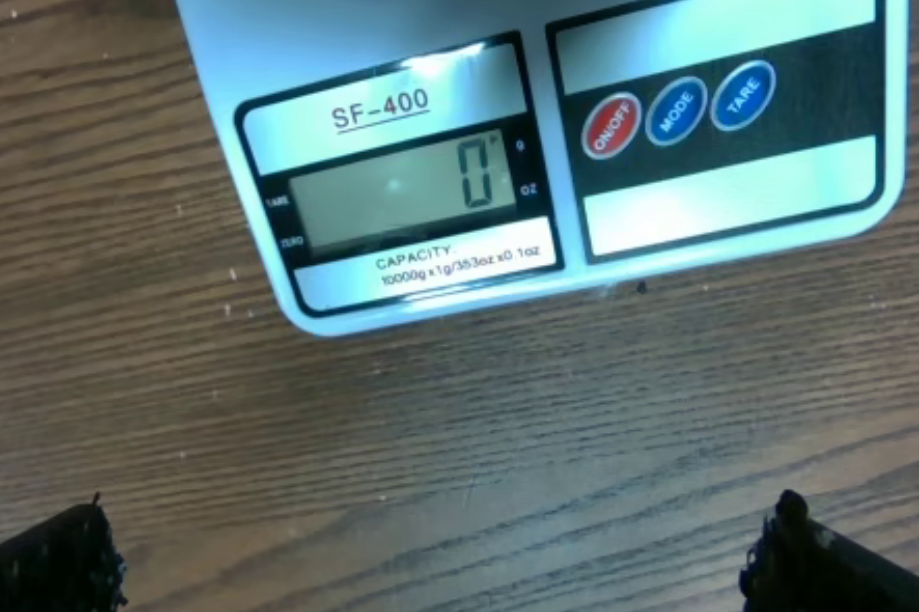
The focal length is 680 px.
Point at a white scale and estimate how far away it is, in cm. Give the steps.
Position in the image: (550, 142)
Endpoints: (216, 134), (905, 134)
Apparent size = 905 - 216 = 689 px
Actual size ≈ 15.5 cm
Depth = focal length · actual size / apparent size = 680 · 15.5 / 689 = 15.3 cm
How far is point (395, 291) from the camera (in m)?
0.171
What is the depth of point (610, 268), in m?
0.164
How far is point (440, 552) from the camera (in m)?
0.209
